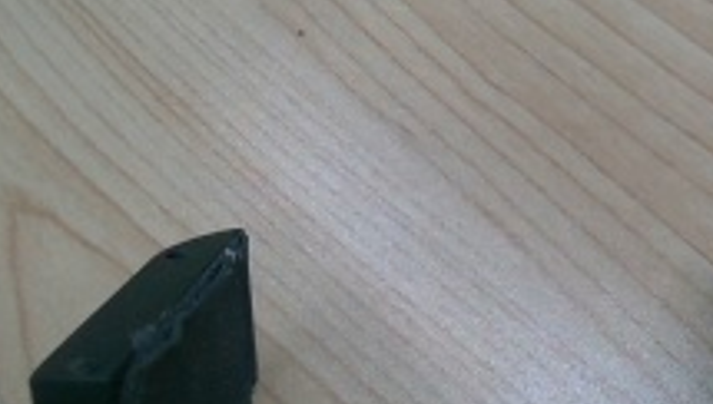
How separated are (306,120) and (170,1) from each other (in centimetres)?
4.2

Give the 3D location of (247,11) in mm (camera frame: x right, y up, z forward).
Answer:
(-20, 37, 145)

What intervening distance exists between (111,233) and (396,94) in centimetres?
5.3

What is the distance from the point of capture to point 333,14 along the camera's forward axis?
141mm

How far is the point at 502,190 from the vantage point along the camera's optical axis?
0.116m

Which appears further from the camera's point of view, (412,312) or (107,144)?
(107,144)

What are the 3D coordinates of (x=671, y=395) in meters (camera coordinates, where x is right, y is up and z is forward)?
(0.044, -0.027, 0.095)

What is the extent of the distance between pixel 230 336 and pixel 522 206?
0.053m

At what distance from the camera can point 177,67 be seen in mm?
139

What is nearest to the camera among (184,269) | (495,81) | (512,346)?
(184,269)

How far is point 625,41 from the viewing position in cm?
13.0

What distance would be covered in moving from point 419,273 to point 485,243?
1.2cm

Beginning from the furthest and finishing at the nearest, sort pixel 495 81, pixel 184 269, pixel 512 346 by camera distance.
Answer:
pixel 495 81 > pixel 512 346 > pixel 184 269

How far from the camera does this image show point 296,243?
11.6 cm

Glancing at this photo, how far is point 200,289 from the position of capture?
78mm

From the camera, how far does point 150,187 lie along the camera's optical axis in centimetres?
12.5

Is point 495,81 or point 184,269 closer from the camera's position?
point 184,269

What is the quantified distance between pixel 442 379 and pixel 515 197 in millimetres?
33

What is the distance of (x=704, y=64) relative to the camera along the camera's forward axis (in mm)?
125

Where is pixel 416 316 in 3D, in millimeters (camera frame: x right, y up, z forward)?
(9, -17, 107)

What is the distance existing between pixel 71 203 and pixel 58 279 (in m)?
0.014

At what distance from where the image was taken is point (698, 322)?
100 millimetres

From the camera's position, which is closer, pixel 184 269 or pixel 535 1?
pixel 184 269
